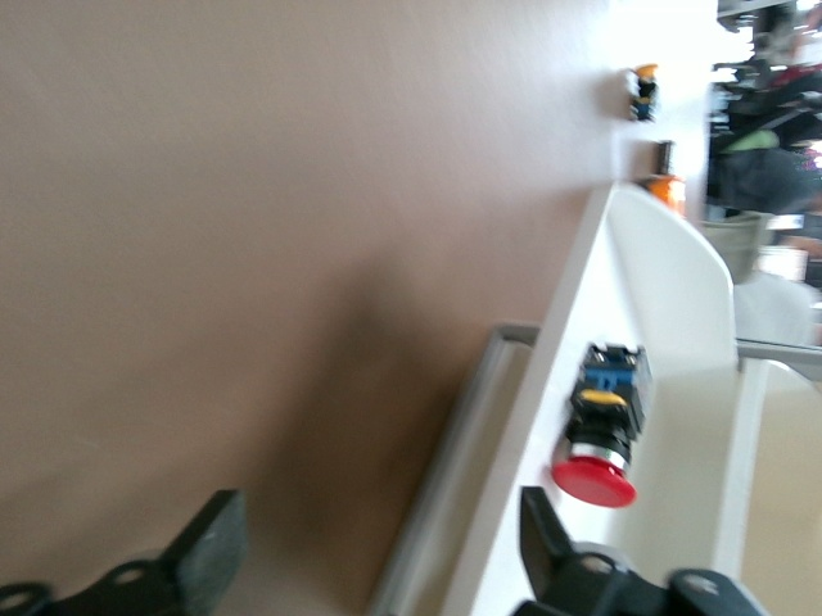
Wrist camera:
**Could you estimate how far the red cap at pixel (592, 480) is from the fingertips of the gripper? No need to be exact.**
12 cm

